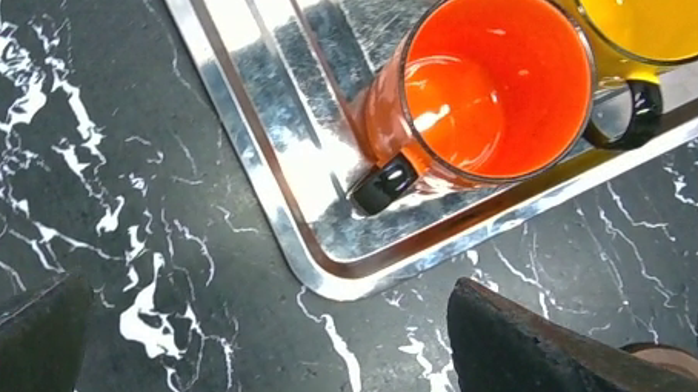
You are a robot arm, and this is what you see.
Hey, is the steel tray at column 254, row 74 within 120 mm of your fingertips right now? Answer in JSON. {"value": false}
